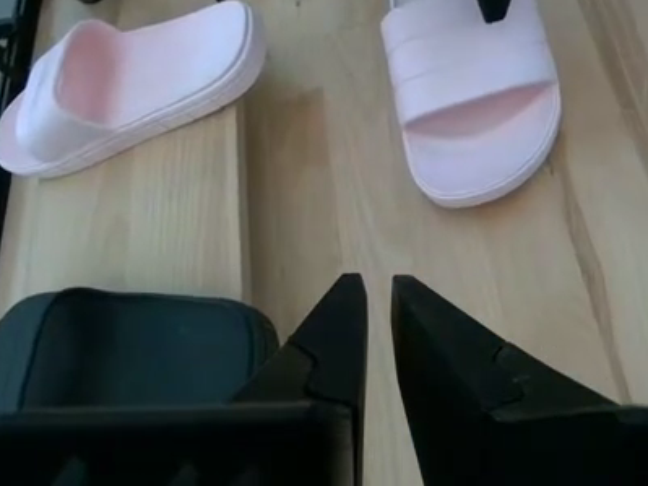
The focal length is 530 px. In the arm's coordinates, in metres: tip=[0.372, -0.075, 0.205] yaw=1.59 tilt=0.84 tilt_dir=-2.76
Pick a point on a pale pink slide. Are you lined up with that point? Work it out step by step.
Pale pink slide: pixel (122, 86)
Where the gripper would land if lowered straight down: (487, 382)
Error right in the picture: about -0.244 m
Error up in the picture: about 0.222 m
Picture right, in the arm's axes = (cos(yaw), sin(yaw)) = (cos(1.59), sin(1.59)) = (-0.019, 1.000)
Picture up, in the arm's axes = (-sin(yaw), cos(yaw)) = (-1.000, -0.019)
Move = error right * picture right + error up * picture up = -0.244 * (-0.019, 1.000) + 0.222 * (-1.000, -0.019) = (-0.217, -0.248) m
Goal = tip + move = (0.372, -0.075) + (-0.217, -0.248) = (0.155, -0.323) m
Distance to move = sqrt((-0.217)^2 + (-0.248)^2) = 0.330 m
Lined up (within 0.02 m)? 0.330 >= 0.02, so no
